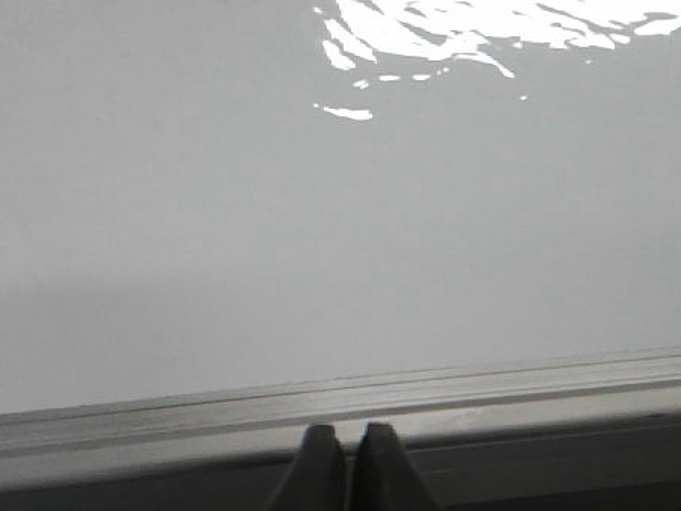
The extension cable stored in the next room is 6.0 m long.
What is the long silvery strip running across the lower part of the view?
a metal rail or edge trim

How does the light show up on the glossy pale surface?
There are bright, rippled white reflections near the top right.

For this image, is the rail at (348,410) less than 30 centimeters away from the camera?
yep

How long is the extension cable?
6.0 m

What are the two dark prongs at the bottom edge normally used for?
gripping objects

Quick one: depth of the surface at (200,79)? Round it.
~20 centimeters

